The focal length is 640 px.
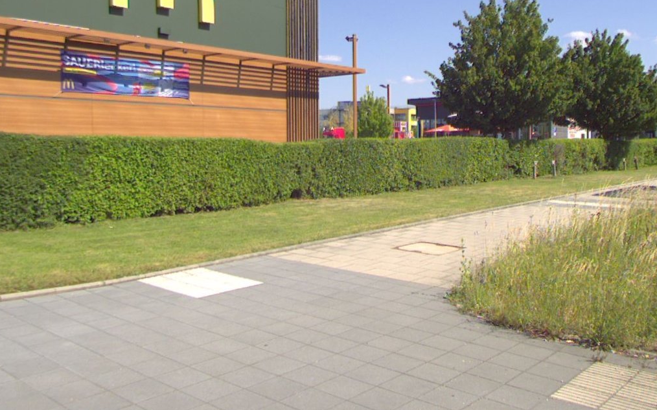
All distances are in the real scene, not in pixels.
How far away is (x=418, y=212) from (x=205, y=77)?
995 centimetres

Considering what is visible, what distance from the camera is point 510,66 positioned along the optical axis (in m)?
21.9

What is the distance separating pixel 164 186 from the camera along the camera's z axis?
1196 centimetres

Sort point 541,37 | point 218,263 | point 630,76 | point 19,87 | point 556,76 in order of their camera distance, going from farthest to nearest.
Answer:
point 630,76 → point 541,37 → point 556,76 → point 19,87 → point 218,263

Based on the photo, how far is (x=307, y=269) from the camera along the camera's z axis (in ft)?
25.0

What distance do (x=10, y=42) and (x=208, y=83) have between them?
233 inches

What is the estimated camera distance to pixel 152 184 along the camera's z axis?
38.7 ft

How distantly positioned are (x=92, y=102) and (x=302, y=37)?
8.28m

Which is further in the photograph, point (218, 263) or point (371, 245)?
point (371, 245)

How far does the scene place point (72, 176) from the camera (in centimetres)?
1075

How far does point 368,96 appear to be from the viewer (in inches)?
1859

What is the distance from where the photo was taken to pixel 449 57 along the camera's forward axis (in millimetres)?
23401

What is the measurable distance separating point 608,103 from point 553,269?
84.5ft

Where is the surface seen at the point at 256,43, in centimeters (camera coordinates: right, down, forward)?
(-240, -517, 2120)

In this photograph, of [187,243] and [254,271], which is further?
[187,243]

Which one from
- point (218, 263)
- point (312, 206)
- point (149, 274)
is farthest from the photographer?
point (312, 206)

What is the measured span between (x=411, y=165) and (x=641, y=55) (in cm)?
1764

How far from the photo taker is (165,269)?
742 centimetres

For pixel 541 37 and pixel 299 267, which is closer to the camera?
pixel 299 267

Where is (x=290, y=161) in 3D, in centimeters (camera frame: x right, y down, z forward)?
(-83, -94, 1431)

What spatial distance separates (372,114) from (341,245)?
37885 millimetres

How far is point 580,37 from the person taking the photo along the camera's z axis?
31195mm

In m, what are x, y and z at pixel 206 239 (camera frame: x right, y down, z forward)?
(-1.79, 0.48, 9.55)
